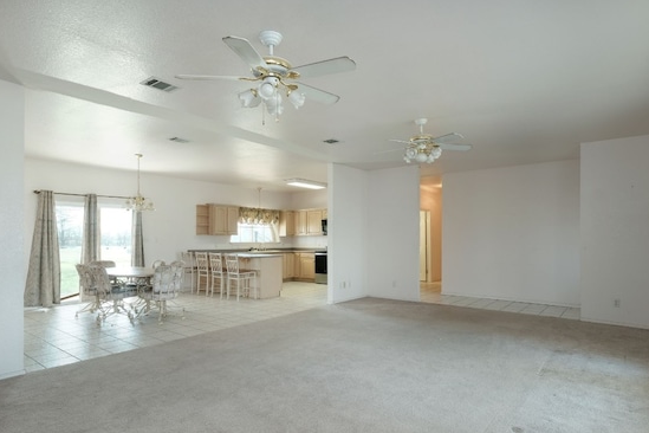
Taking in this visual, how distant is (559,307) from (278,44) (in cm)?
684

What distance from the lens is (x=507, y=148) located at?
6143mm

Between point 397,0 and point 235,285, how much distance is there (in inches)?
286

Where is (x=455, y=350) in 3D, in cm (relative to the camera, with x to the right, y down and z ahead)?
(147, 150, 421)

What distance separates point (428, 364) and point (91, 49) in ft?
13.2

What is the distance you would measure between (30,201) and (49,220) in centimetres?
46

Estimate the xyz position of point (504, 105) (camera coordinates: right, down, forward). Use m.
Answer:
(1.95, -1.20, 4.13)

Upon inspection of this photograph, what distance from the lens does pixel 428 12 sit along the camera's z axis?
2418 mm

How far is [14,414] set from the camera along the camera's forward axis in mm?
2707

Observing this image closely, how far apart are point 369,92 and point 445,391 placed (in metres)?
2.82

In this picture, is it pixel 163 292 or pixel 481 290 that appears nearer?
pixel 163 292

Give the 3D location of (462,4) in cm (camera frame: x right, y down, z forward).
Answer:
(85, -130, 234)

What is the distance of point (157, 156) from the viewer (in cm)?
686

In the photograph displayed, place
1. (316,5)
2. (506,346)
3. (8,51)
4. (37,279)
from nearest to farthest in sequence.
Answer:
(316,5), (8,51), (506,346), (37,279)

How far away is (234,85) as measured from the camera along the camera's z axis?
3.62 metres

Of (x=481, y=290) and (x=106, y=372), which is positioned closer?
(x=106, y=372)

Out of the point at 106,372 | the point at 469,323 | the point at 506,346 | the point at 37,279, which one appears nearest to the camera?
the point at 106,372

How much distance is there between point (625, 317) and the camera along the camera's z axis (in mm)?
5446

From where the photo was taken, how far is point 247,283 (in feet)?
26.8

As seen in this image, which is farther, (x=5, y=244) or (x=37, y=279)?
(x=37, y=279)

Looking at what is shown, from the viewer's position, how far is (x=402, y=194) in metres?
7.74

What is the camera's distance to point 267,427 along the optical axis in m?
2.53

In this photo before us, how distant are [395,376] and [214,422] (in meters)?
1.65
